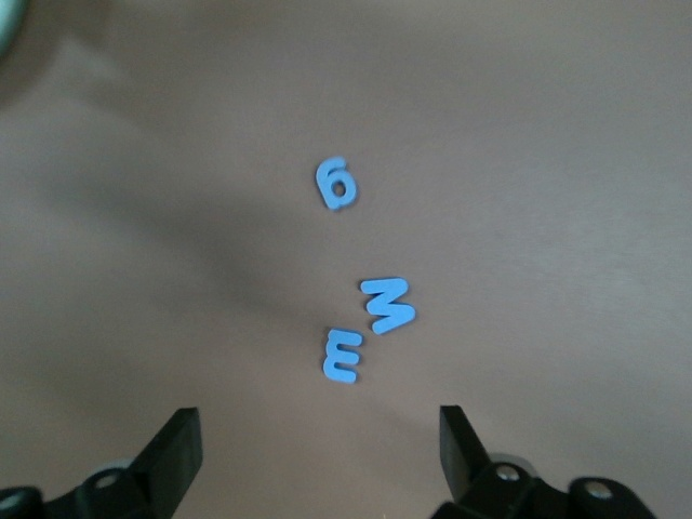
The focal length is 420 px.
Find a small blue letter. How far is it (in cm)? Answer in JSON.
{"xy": [332, 173], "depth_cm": 28.9}
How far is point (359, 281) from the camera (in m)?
0.300
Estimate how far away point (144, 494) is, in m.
0.110
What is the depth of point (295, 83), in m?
0.295
